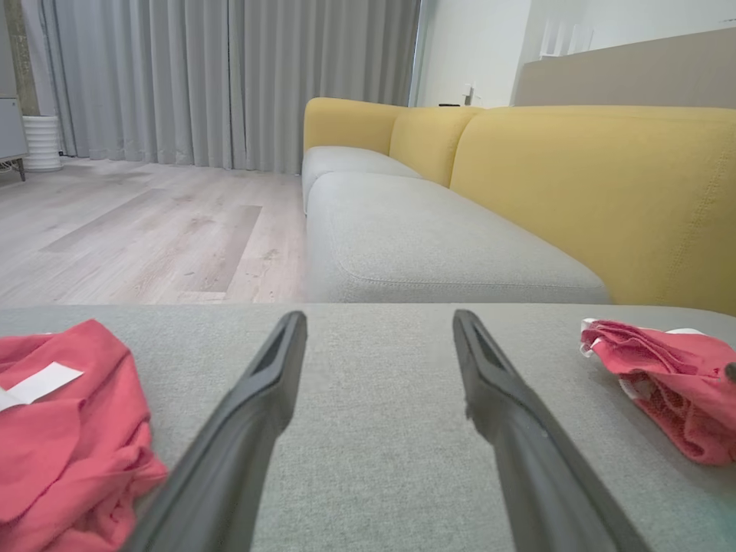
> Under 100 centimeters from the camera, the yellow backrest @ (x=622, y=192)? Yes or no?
yes
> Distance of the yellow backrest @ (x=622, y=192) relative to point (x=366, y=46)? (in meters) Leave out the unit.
3.103
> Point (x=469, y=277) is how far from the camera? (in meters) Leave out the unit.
0.657
